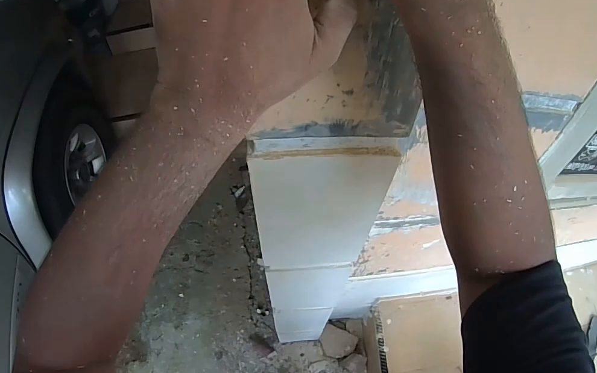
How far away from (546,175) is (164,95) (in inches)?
27.39

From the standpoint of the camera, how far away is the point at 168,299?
148.1 cm

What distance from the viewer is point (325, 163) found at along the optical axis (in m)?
0.38

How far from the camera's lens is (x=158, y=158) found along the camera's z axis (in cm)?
19.4

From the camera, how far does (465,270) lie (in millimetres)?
293

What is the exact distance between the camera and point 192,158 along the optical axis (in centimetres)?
19.7

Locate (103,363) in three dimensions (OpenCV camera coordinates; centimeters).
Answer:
(-15.4, 13.8, 23.8)

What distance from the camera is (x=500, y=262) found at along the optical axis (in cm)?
24.9

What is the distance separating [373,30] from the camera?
247 millimetres

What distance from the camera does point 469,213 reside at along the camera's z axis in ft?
0.80

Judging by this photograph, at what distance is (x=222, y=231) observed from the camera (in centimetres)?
164.5

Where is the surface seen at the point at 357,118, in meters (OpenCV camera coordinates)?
(0.053, -0.062, 0.328)

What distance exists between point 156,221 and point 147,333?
147.2cm

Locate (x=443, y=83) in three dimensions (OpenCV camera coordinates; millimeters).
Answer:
(75, -54, 177)
